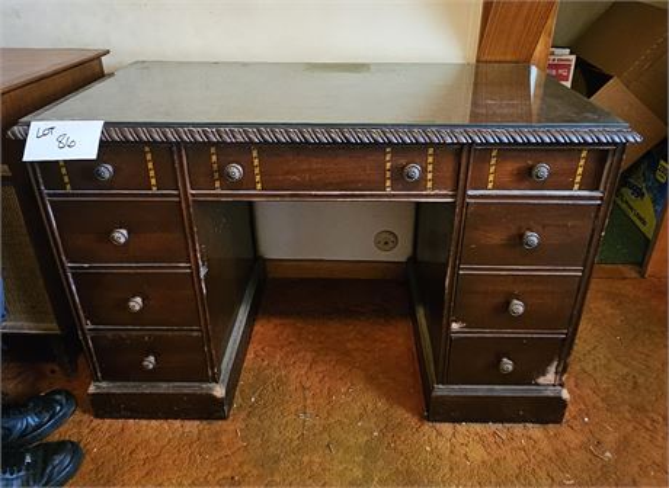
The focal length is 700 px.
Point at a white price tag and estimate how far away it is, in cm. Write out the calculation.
Position in the image: (63, 140)
Edges: (26, 144), (101, 134)
Size in pixels = √((101 - 26)² + (144 - 134)²) = 76 px
True size ≈ 13.5 cm
Distance from the camera = focal length × true size / size in pixels = 700 × 13.5 / 76 = 124.3 cm
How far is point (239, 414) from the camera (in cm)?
162.2
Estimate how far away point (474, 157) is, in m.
1.29
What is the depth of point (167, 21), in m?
1.71
